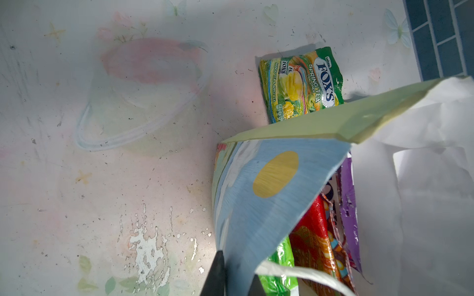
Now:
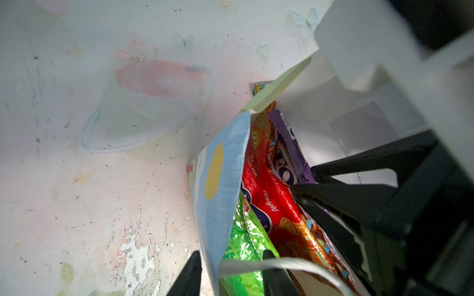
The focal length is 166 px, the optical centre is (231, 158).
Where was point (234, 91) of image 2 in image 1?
[237, 70]
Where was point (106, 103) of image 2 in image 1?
[96, 96]
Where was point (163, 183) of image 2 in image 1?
[165, 177]
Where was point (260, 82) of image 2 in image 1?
[266, 55]
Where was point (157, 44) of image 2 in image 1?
[143, 17]
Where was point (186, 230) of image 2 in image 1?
[191, 222]
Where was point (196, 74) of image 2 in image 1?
[191, 52]
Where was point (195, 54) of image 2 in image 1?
[190, 25]
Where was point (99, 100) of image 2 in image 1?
[89, 92]
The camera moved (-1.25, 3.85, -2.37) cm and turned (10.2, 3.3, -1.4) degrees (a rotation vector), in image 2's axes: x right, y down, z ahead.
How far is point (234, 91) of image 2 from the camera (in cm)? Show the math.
Match in image 1: (237, 70)
Lens distortion: small, but non-square pixels can throw off triangulation
Depth by eye ≈ 37.5 cm
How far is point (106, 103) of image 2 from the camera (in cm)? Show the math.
Match in image 1: (96, 96)
Lens distortion: small
With the camera's turn undone = (96, 96) rotated by (-10.2, -3.3, 1.4) degrees = (88, 122)
Disparity in y = 122 − 103 = 19 px
Pixels from centre = 122 − 158 = -36 px
Depth = (focal length × move down − pixels from centre × move ahead) ÷ disparity = (166 × 3.85 − (-36) × (-2.37)) ÷ 19 = (639.1 − 85.32) ÷ 19 = 553.78 ÷ 19 = 29.1 cm
